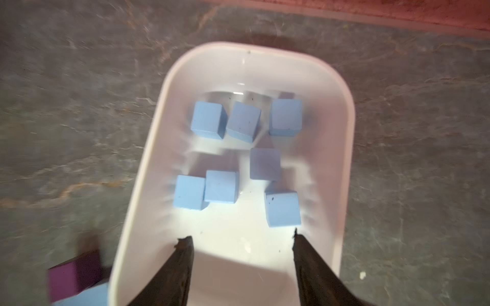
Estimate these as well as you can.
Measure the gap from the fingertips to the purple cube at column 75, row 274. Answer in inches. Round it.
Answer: 7 inches
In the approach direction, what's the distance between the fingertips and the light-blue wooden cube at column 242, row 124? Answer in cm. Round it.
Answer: 11 centimeters
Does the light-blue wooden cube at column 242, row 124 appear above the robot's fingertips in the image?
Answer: yes
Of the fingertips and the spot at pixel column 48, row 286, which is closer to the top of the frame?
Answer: the fingertips
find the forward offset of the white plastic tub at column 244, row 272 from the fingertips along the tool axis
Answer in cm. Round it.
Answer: 5 centimeters
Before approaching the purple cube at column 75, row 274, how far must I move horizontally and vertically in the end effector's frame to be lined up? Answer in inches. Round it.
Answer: left: 6 inches, down: 4 inches
